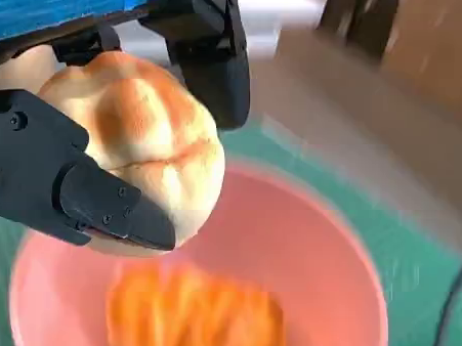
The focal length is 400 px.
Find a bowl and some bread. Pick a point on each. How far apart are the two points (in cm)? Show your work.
Bowl: pixel (271, 234), depth ≈ 26.8 cm
Bread: pixel (180, 311), depth ≈ 22.1 cm
Difference in the image plane ≈ 6.8 cm
Depth difference = 26.8 - 22.1 = 4.7 cm
Total distance = √(difference in the image plane² + depth difference²) = √(6.8² + 4.7²) = 8.3 cm
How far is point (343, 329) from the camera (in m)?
0.204
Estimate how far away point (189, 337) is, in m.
0.211
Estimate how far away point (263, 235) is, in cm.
27.2
